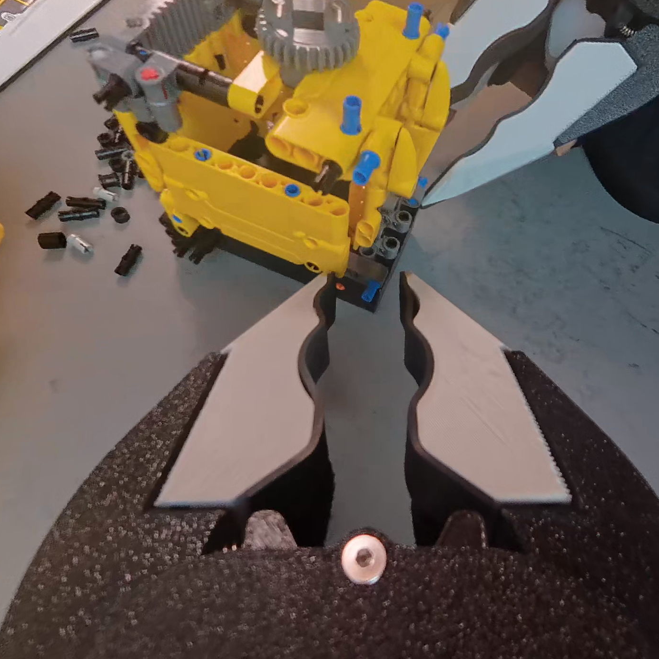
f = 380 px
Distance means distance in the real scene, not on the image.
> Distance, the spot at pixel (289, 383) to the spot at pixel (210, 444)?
0.8 inches
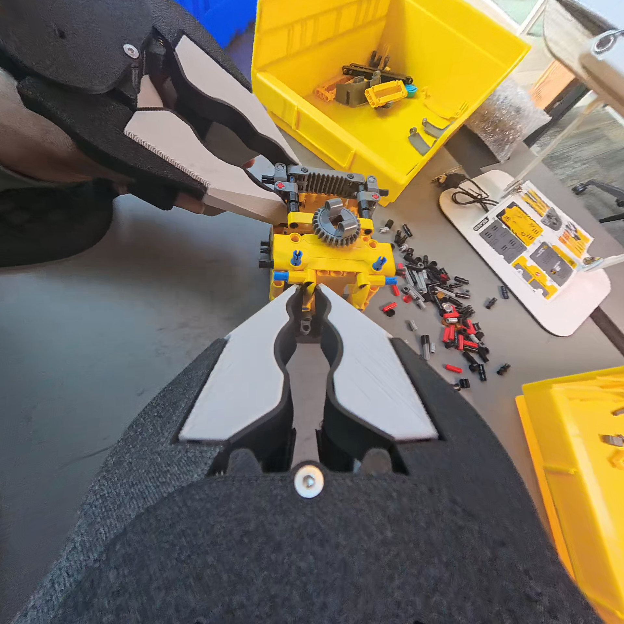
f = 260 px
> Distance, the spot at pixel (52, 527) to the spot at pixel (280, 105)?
15.4 inches
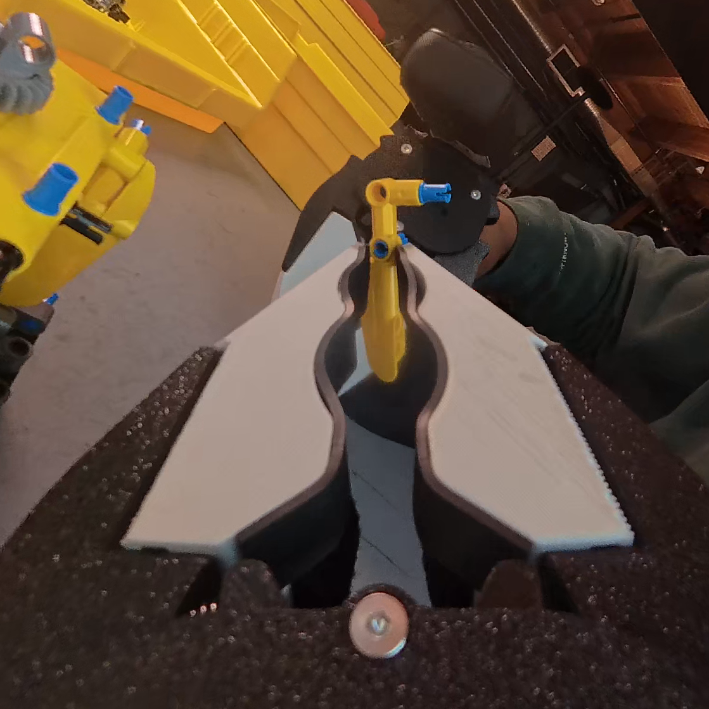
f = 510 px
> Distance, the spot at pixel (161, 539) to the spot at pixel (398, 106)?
31.0 inches
